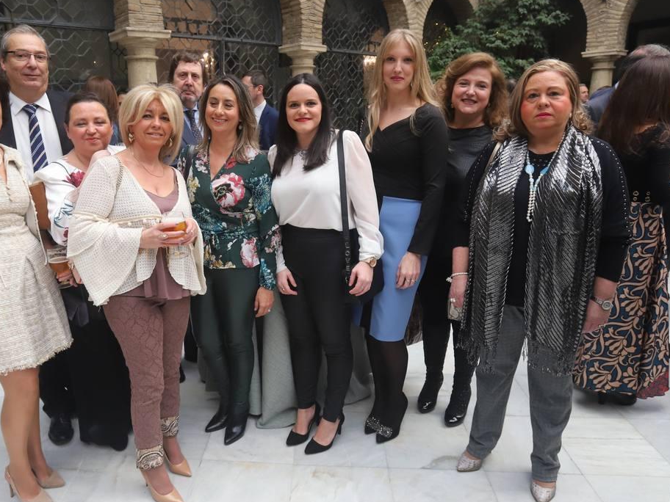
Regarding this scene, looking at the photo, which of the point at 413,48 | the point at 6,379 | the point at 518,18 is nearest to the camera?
the point at 6,379

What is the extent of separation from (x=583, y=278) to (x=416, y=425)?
136 cm

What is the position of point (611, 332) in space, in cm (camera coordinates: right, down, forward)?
(159, 47, 307)

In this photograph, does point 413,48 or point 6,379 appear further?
point 413,48

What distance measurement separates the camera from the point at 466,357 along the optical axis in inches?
112

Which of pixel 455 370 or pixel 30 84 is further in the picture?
pixel 455 370

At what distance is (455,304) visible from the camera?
2400mm

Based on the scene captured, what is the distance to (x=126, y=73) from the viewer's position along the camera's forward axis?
6045 millimetres

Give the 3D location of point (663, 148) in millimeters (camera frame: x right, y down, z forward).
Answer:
(1594, -505, 2599)

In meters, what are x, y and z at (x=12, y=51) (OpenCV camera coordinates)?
(-1.67, -1.04, 2.38)

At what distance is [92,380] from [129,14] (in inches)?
180

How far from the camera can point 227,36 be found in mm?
6890

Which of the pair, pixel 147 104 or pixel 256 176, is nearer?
pixel 147 104

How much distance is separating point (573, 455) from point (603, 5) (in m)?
9.02

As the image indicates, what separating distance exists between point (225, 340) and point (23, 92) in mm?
1730

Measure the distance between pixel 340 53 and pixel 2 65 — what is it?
6798mm

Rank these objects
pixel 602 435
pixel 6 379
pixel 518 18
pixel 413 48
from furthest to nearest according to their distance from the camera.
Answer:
pixel 518 18 > pixel 602 435 > pixel 413 48 > pixel 6 379

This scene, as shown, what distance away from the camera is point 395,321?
2.58 meters

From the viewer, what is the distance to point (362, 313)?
8.83ft

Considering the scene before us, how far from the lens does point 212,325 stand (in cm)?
263

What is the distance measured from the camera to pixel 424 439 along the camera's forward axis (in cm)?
284

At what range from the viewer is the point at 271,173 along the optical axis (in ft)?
7.95

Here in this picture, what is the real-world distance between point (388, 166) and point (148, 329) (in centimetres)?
138
